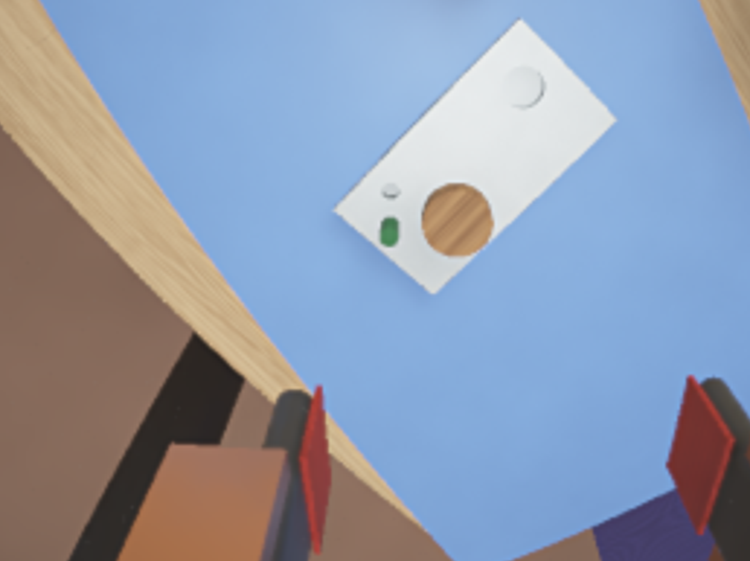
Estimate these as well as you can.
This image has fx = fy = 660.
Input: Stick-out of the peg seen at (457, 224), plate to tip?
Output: 13 millimeters
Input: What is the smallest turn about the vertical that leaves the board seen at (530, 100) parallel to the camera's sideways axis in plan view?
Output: 48 degrees
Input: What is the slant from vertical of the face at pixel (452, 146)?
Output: 90 degrees
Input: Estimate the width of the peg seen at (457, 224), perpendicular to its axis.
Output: 34 millimeters
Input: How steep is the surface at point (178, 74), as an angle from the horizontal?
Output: 0 degrees
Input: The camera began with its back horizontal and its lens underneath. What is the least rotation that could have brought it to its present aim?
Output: 26 degrees
